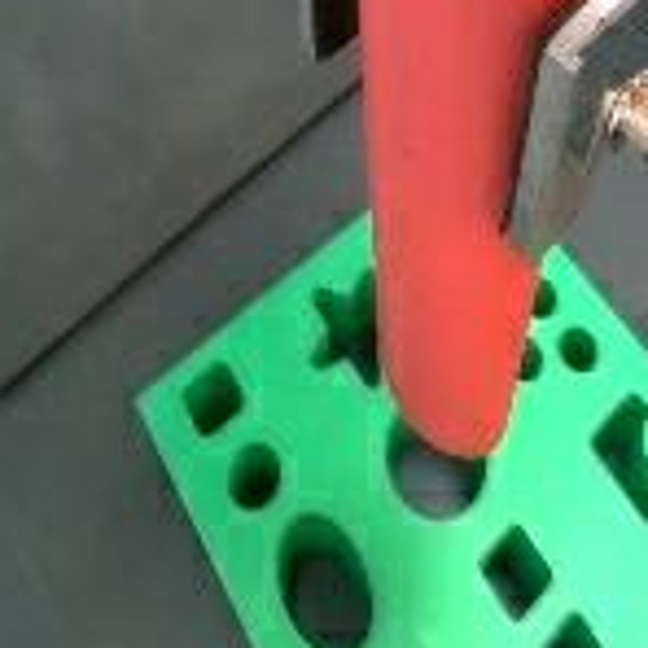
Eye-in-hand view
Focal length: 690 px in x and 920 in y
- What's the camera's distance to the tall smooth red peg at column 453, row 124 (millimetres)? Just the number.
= 135
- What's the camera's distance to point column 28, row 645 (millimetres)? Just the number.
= 373
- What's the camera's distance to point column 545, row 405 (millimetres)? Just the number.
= 354
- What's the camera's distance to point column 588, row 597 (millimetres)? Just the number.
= 316
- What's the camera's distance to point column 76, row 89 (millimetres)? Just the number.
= 420
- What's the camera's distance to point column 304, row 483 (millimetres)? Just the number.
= 345
